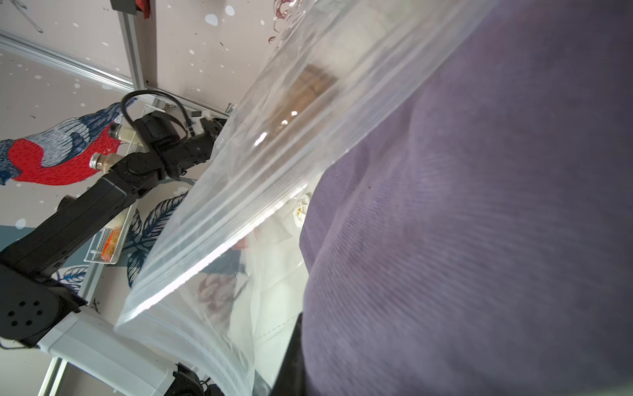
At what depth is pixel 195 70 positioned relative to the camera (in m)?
0.73

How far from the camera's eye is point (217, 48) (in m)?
0.66

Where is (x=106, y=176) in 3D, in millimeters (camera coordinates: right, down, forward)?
(-385, -32, 404)

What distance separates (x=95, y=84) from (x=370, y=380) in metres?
1.07

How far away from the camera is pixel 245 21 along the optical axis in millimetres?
588

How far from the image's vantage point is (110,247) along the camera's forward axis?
1.849ft

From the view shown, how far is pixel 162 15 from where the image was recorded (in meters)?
0.59

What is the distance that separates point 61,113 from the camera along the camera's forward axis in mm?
667

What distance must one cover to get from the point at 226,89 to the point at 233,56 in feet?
0.44

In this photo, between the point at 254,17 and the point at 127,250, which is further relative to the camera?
the point at 127,250

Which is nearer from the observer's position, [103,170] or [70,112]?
[103,170]

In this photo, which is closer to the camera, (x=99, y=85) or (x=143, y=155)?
(x=143, y=155)

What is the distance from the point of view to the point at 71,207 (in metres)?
0.37

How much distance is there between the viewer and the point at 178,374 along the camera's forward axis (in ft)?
1.30

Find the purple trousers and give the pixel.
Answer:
(480, 240)

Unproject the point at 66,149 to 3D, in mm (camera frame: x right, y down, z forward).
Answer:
(-741, -126, 654)

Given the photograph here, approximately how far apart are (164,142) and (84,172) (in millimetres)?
394

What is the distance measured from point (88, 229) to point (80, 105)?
0.57m
